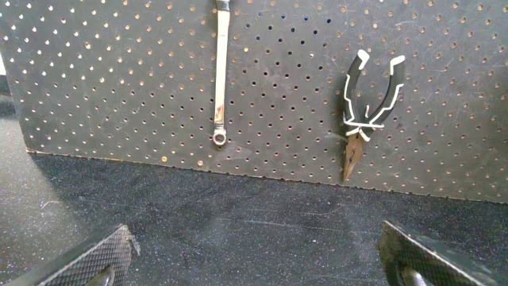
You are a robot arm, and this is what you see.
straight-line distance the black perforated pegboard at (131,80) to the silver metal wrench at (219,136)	5.2 inches.
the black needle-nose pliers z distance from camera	12.0 inches.
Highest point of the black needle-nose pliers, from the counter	6.8 inches.
